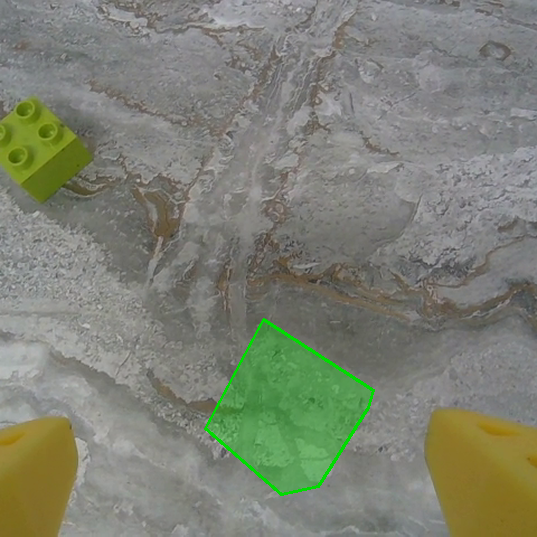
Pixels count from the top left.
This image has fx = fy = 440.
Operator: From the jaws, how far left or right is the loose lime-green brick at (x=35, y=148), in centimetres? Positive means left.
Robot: 8.9
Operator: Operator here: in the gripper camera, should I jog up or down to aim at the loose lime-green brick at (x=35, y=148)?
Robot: up
